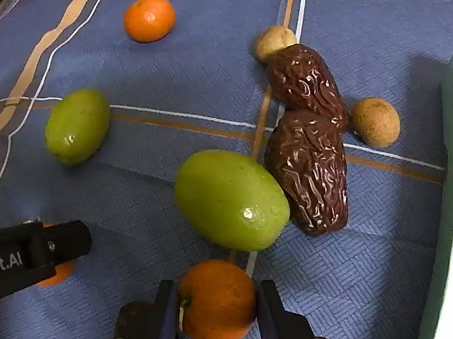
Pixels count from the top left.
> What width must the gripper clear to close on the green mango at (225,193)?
4.9 cm.
